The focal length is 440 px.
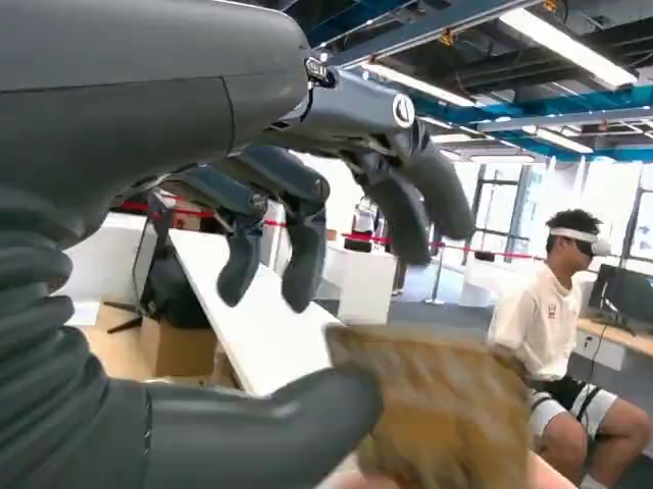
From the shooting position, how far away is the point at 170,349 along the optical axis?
99.1cm

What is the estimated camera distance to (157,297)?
39.18 inches

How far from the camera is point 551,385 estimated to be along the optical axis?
6.184 ft

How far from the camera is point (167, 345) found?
3.240 ft

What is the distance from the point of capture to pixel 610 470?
1759 mm

